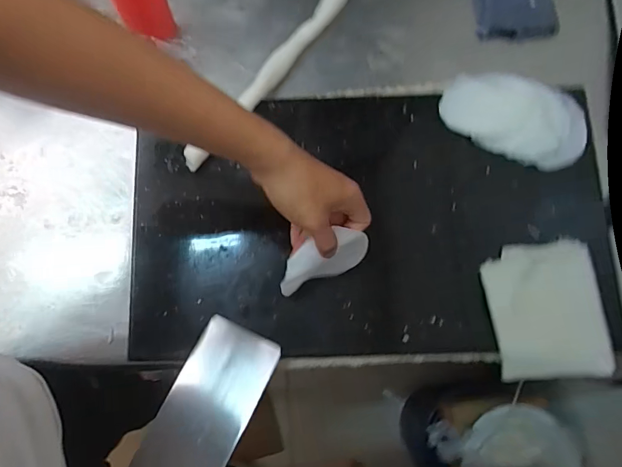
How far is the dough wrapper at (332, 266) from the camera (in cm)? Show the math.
Opposite edges: (280, 282), (368, 242)
Real size ≈ 10.2 cm
Size in the image = √((368 − 280)² + (282 − 242)²) = 97 px
Focal length ≈ 420 px
Distance from the camera = focal length × real size / size in the image = 420 × 10.2 / 97 = 44.2 cm
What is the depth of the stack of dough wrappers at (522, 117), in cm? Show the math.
Opposite edges: (442, 92), (586, 143)
Real size ≈ 18.5 cm
Size in the image = √((586 − 442)² + (143 − 92)²) = 153 px
Distance from the camera = focal length × real size / size in the image = 420 × 18.5 / 153 = 50.8 cm
